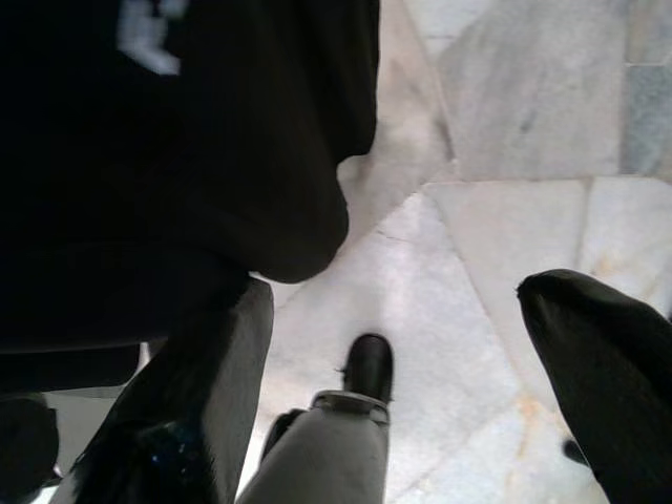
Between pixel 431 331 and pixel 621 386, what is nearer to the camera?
pixel 621 386

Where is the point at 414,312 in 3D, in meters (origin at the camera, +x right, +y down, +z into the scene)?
(0.118, 0.104, 0.646)

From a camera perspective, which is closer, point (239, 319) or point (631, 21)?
point (239, 319)

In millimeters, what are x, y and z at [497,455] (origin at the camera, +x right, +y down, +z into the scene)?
(241, 318, 631)

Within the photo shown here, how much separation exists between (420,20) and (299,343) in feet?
1.776

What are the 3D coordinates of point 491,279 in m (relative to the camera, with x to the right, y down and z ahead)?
(0.235, 0.054, 0.640)

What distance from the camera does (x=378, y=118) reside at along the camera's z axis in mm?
661

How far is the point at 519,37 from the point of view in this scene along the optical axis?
25.78 inches

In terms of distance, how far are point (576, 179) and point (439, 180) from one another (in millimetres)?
207

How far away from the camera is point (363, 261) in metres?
0.655

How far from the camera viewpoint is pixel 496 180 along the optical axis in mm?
646

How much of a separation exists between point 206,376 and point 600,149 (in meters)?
0.732

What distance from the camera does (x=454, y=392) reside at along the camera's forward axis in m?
0.637

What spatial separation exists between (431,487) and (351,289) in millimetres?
326

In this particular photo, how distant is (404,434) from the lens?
0.642 metres

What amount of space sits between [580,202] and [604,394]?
2.154 ft

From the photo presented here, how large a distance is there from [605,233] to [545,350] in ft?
2.132

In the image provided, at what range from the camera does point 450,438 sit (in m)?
0.637

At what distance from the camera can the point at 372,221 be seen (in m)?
0.656

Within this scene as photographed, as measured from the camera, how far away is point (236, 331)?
2.82 inches
